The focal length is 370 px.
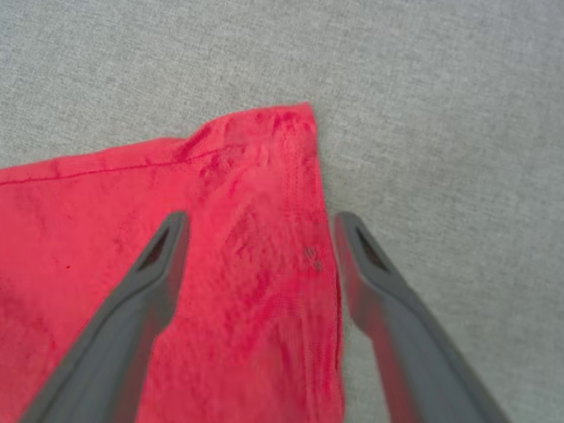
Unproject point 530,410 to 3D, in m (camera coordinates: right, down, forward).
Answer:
(0.121, 0.097, 0.183)

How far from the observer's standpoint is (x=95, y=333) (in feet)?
0.214

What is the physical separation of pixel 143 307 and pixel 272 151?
4.78 inches

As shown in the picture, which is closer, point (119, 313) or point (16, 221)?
point (119, 313)

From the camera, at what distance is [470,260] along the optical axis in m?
0.183

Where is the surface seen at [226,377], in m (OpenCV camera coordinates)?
(-0.028, 0.082, 0.180)

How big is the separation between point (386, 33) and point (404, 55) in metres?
0.015

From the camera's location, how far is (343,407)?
18.2 cm

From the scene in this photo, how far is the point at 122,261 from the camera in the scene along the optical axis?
0.591ft

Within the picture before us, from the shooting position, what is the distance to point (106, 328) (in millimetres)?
66

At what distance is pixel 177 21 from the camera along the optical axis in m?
0.190

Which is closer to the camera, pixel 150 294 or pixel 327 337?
pixel 150 294

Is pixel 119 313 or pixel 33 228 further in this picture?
pixel 33 228

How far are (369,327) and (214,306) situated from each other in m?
0.110

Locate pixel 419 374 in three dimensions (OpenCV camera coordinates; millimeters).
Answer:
(25, 30, 68)

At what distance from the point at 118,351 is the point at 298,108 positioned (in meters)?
0.146

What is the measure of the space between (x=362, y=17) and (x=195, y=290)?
0.545 feet

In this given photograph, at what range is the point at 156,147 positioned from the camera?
0.182 meters

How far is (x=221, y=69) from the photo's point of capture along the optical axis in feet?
0.616

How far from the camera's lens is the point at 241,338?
0.591ft

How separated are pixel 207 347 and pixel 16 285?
109 mm
